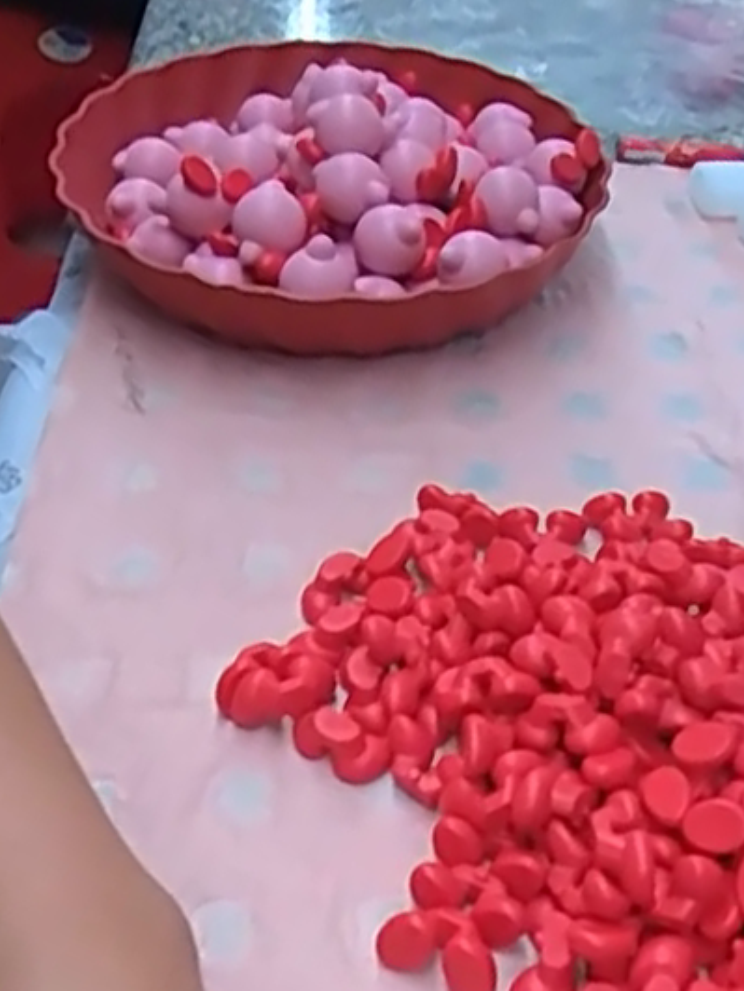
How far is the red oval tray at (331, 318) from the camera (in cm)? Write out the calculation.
Opposite edges: (56, 194), (609, 194)
Real size ≈ 25.7 cm
Apparent size = 609 - 56 = 553 px
Focal length ≈ 1180 px
Distance from the camera = focal length * real size / apparent size = 1180 * 25.7 / 553 = 54.8 cm
